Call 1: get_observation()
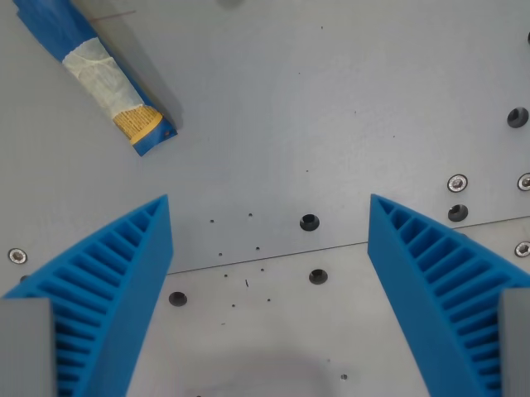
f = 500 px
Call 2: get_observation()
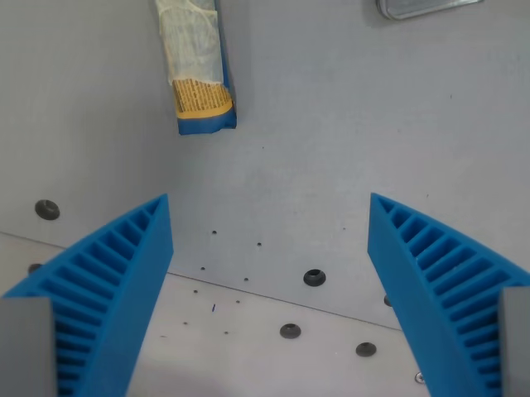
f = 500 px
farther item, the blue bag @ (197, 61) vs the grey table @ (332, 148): the grey table
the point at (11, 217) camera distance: 37.5 centimeters
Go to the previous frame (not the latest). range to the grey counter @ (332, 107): 41.5 centimeters
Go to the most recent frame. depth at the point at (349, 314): 42.3 centimeters
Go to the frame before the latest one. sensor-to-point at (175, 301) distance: 49.8 centimeters
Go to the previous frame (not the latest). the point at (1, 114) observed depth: 41.3 centimeters
